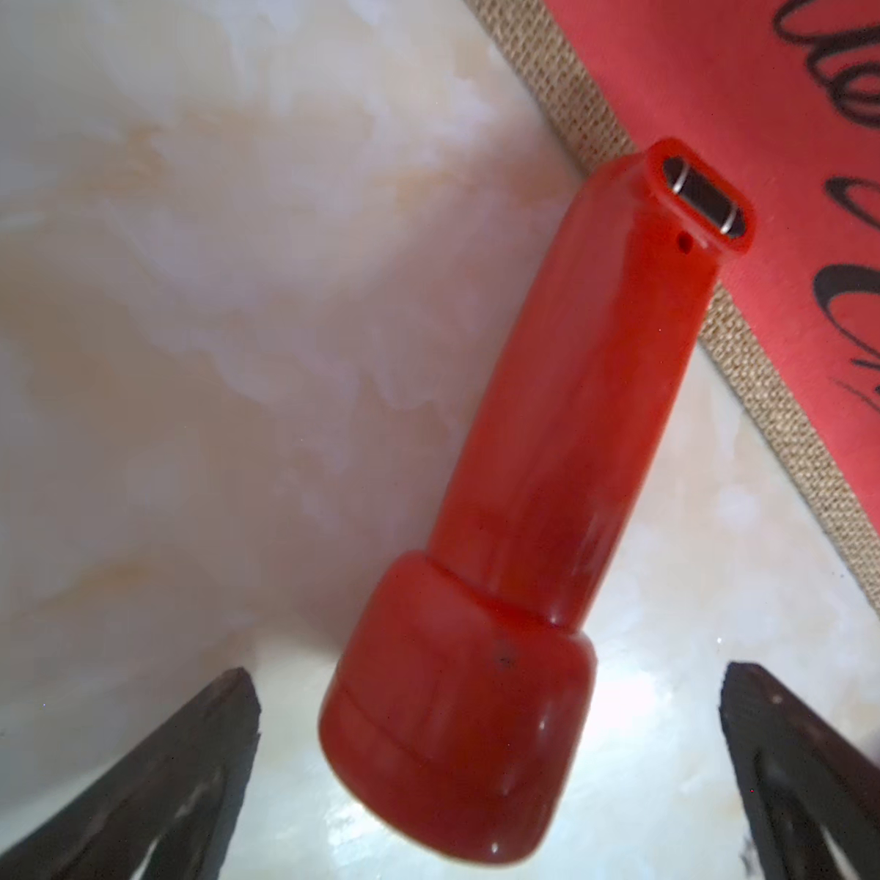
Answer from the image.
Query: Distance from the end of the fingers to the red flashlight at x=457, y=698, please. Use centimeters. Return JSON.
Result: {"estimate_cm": 2.0}
